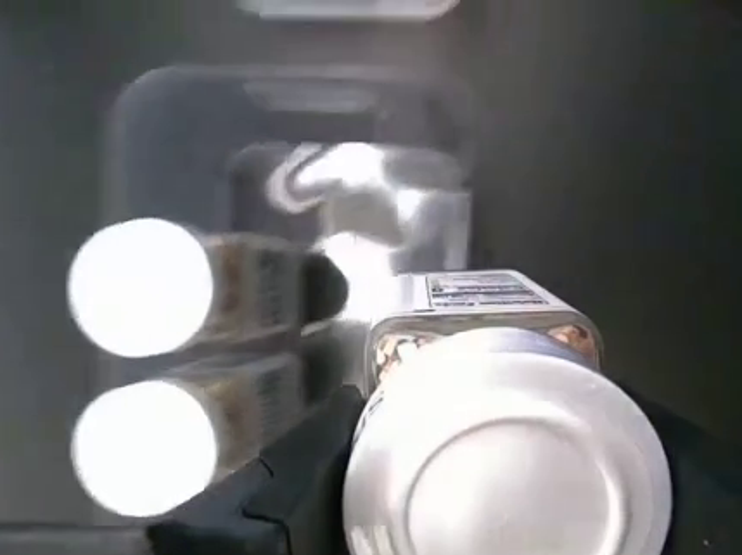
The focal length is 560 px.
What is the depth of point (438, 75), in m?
0.283
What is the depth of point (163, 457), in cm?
18.8
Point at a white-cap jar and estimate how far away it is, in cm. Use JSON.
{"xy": [507, 483], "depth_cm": 7.5}
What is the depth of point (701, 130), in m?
0.276
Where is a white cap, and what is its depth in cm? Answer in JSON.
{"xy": [142, 270], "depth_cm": 18.3}
